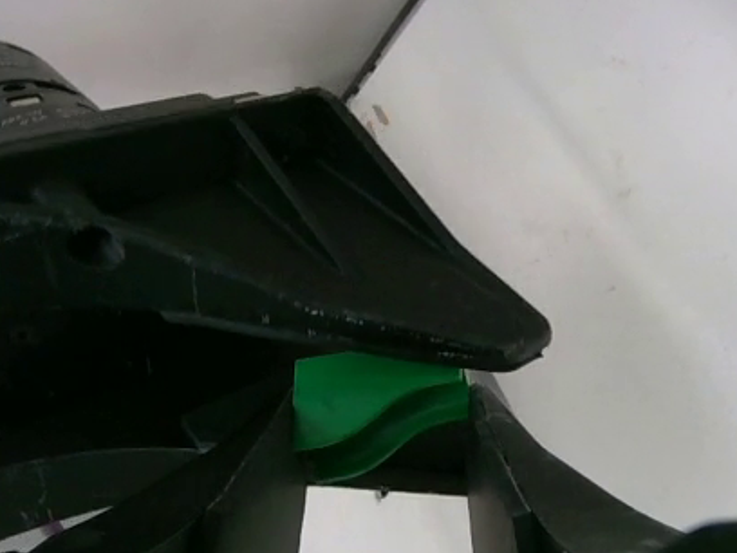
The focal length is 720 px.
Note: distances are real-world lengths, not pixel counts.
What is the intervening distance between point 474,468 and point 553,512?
0.04 meters

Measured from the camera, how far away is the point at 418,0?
2.374 feet

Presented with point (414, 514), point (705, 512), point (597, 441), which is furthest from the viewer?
point (414, 514)

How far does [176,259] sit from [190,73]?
0.64 meters

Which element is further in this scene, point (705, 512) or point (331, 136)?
point (705, 512)

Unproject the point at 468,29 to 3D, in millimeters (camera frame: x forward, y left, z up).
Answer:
(601, -85, 206)

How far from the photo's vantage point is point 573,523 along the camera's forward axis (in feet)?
0.24

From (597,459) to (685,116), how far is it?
0.755 feet

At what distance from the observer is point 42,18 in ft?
2.03

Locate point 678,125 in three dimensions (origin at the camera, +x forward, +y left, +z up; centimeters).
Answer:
(44.9, -19.9, 9.7)

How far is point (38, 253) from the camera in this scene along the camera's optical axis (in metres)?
0.13

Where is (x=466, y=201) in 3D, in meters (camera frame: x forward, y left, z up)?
(0.578, -0.080, 0.060)

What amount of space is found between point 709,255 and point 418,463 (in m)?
0.35

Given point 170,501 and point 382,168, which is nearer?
point 170,501

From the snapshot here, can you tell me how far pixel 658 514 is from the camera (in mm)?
425

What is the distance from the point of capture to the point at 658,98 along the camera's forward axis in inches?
18.18

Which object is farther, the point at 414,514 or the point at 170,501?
the point at 414,514

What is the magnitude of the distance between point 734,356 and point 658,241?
88 mm

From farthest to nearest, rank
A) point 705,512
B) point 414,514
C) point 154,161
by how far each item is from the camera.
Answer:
1. point 414,514
2. point 705,512
3. point 154,161

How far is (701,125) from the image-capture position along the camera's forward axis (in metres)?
0.44

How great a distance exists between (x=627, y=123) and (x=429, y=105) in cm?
19.8

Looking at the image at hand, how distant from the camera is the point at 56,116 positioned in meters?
0.18

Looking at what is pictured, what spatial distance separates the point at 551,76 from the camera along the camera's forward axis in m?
0.53
